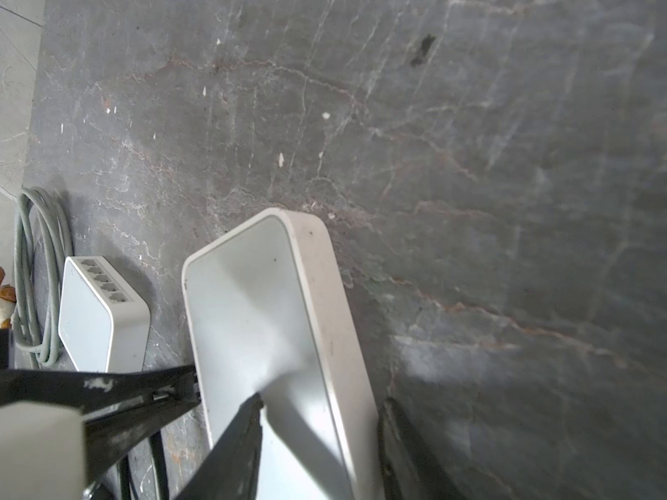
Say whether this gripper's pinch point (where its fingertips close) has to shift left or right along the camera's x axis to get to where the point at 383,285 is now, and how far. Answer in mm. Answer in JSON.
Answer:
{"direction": "right", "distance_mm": 22}

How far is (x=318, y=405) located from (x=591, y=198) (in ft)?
0.29

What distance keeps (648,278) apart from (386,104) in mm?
81

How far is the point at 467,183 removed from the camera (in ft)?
0.28

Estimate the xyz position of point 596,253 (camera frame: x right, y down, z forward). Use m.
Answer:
(0.063, 0.001, 0.070)

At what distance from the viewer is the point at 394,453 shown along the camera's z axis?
0.07 m

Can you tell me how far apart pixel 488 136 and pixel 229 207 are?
115 millimetres

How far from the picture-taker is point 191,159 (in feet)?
0.52

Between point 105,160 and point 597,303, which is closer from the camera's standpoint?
point 597,303

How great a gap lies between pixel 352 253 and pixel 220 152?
93mm

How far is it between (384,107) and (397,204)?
3.2 centimetres

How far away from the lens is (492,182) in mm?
81

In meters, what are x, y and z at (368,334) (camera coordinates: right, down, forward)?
(0.012, 0.028, 0.101)

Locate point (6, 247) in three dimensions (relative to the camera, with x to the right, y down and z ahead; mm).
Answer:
(-602, -4, 484)

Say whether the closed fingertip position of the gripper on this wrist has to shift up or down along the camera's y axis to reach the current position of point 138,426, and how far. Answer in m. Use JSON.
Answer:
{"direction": "down", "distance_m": 0.022}

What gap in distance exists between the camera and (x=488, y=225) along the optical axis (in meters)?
0.08

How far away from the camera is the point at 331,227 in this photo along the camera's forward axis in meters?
0.11

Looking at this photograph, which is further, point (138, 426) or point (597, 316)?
point (138, 426)

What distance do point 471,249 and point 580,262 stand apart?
0.02m

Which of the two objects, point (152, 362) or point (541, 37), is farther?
point (152, 362)

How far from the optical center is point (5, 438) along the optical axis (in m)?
0.04

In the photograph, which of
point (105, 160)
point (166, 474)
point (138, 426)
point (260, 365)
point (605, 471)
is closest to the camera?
point (605, 471)

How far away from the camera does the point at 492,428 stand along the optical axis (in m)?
0.08

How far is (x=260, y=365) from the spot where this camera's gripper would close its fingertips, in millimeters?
24

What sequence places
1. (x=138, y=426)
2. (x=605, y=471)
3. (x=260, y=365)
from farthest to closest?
(x=138, y=426) → (x=260, y=365) → (x=605, y=471)

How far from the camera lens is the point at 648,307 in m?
0.07

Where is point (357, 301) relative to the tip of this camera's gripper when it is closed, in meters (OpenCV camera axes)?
(0.014, -0.033, 0.009)
